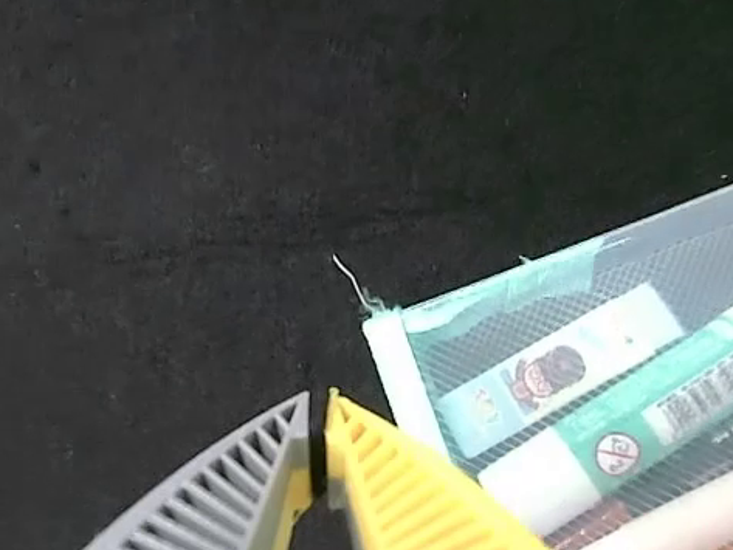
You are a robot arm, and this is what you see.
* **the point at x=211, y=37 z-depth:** 267 mm
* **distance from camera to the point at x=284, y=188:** 231 mm
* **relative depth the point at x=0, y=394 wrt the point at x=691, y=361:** 47 mm
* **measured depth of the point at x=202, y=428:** 201 mm
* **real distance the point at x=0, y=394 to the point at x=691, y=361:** 205 mm
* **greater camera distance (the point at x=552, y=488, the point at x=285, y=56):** the point at x=285, y=56
